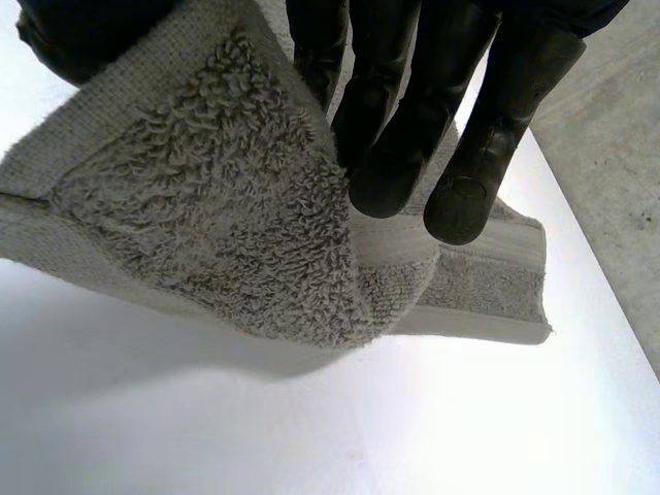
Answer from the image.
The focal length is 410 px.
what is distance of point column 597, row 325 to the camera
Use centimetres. About 49cm
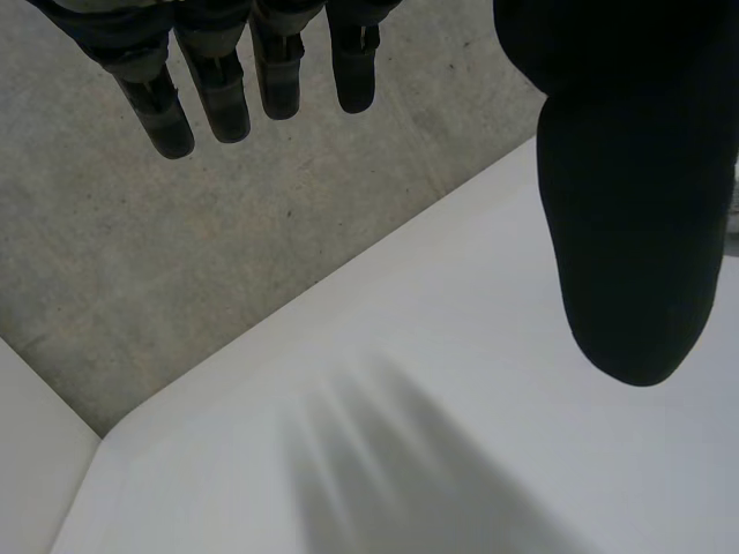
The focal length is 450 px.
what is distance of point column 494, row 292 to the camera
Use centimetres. About 37cm
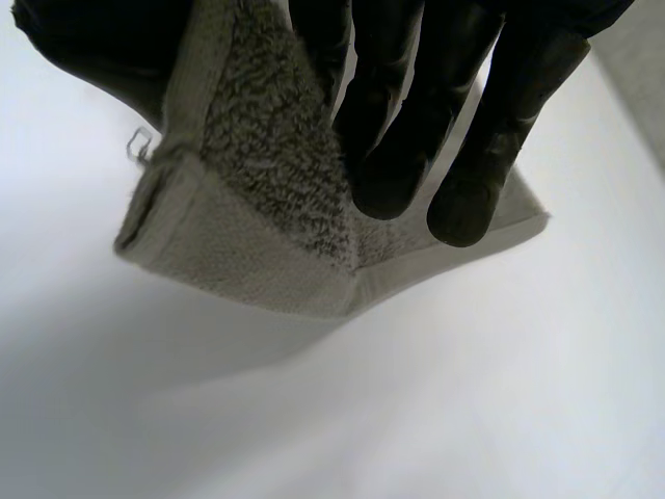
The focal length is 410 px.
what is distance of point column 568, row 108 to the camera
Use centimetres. About 53cm
